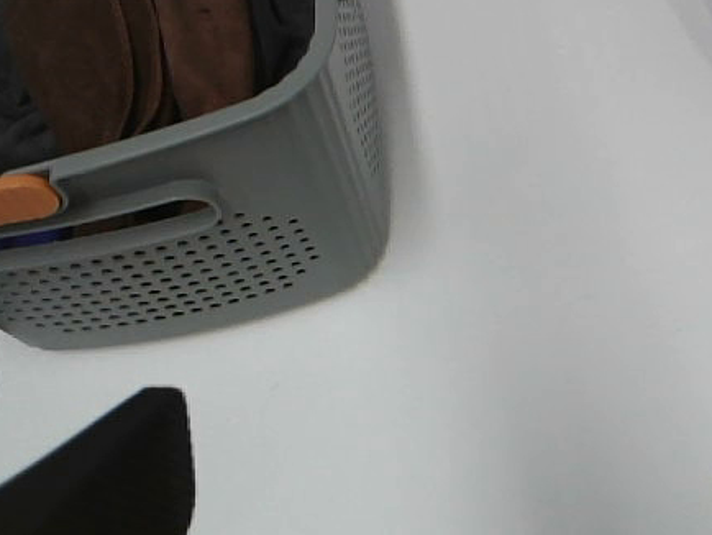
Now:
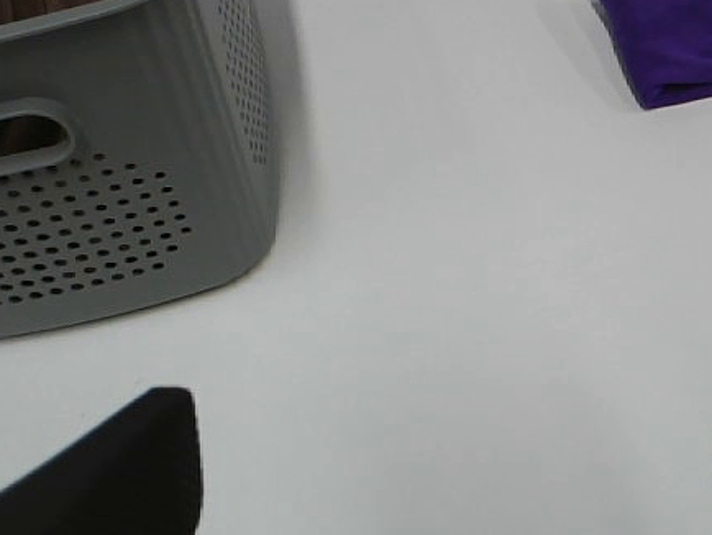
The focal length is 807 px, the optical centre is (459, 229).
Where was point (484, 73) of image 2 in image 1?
[591, 41]
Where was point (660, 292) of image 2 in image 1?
out of view
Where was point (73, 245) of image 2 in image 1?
[215, 277]
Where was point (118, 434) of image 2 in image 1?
on the gripper
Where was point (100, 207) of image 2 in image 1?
[240, 249]
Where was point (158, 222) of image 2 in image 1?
[289, 254]
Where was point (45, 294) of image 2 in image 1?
[187, 312]
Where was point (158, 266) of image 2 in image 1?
[288, 285]
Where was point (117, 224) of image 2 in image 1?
[253, 259]
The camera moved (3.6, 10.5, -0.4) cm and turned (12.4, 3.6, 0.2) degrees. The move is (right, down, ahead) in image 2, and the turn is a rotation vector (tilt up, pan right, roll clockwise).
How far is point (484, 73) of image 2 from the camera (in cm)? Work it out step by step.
Same point in image 1: (591, 41)
Lens distortion: small
Corrected for the turn = (591, 41) rotated by (-12.4, -3.6, -0.2) degrees = (536, 219)
Shift in y = 219 - 73 = 146 px
Pixels from centre = 219 - 229 = -10 px
Depth = (focal length * move down - pixels from centre * move ahead) / shift = (807 * 10.5 - (-10) * (-0.4)) / 146 = (8473.5 - 4) / 146 = 8469.5 / 146 = 58.0 cm
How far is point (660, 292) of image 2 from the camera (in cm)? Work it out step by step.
Same point in image 1: out of view, so can't triangulate
Depth by eye ≈ 44.0 cm
